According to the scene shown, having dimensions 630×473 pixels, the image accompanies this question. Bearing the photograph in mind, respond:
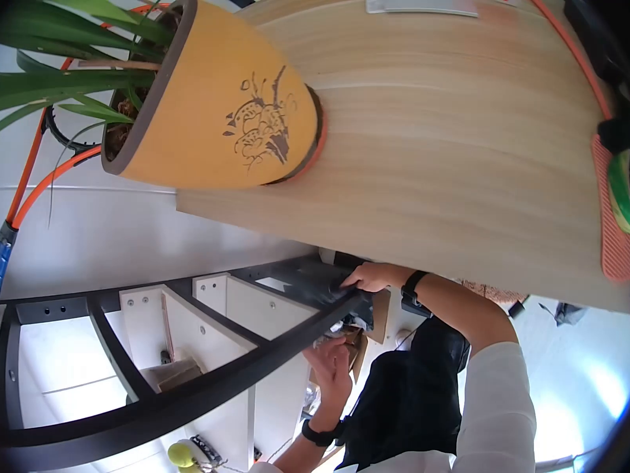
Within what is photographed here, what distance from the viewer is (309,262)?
895mm

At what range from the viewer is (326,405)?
0.335m

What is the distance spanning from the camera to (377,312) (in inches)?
28.83

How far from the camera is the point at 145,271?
35.8 centimetres

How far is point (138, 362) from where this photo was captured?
0.322 metres

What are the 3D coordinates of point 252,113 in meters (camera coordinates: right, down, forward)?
(-0.039, -0.078, 0.135)

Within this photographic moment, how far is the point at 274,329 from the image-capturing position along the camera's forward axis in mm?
449

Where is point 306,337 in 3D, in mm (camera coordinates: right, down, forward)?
(-12, 162, 366)

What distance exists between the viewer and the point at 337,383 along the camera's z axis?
347 millimetres

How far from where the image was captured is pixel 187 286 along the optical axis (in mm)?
450

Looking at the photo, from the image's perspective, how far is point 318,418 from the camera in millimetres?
329
